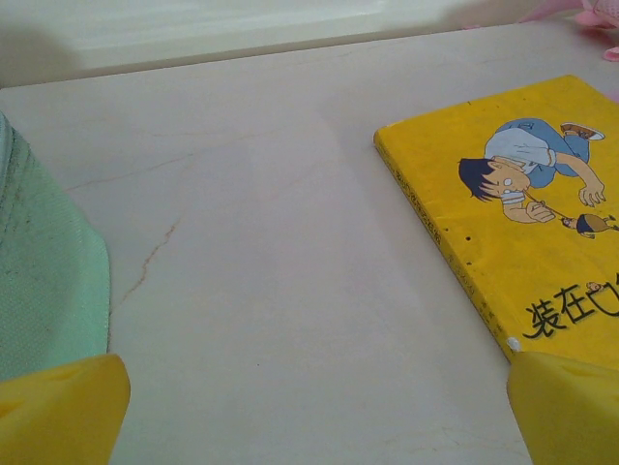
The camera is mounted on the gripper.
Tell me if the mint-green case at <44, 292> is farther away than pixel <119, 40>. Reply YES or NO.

NO

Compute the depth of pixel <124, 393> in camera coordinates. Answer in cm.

9.4 centimetres

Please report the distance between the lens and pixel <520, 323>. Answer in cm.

15.7 centimetres

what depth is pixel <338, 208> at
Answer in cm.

22.7 centimetres

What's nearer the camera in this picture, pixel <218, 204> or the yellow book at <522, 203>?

The yellow book at <522, 203>

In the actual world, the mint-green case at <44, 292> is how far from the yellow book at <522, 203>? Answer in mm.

219 millimetres

